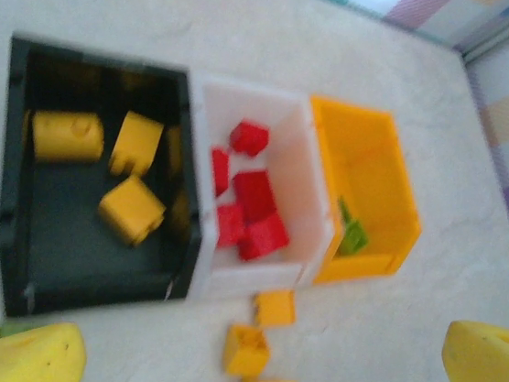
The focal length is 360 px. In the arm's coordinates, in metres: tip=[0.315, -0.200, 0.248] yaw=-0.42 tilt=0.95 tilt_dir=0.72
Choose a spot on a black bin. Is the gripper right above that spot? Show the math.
Black bin: pixel (14, 168)
Where the gripper would land: (112, 346)
Offset right in the picture ≈ -0.082 m
Offset up in the picture ≈ 0.097 m
Picture right, in the arm's axes = (cos(yaw), sin(yaw)) = (cos(-0.42), sin(-0.42)) = (0.913, -0.408)
Picture up, in the arm's axes = (-sin(yaw), cos(yaw)) = (0.408, 0.913)
Move = offset right × picture right + offset up × picture up = -0.082 × (0.913, -0.408) + 0.097 × (0.408, 0.913) = (-0.035, 0.122) m
Goal = tip + move = (0.315, -0.200) + (-0.035, 0.122) = (0.280, -0.078) m
Length of the move = √((-0.035)² + 0.122²) = 0.127 m
Lined up (within 0.02 m)? 0.127 ≥ 0.02, so no
